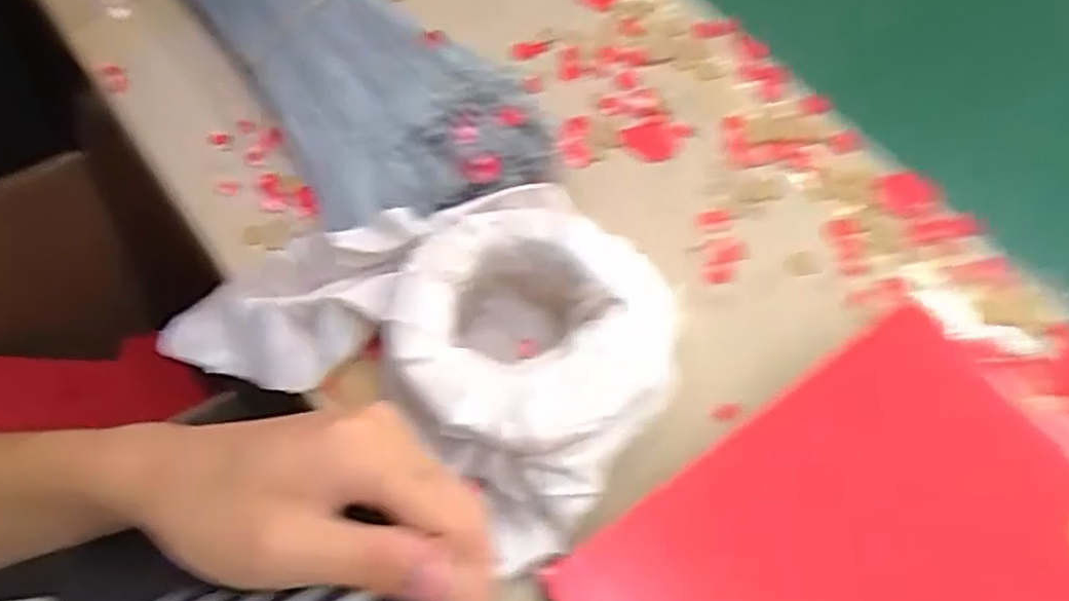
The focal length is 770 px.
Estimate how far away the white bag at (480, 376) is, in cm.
36.9
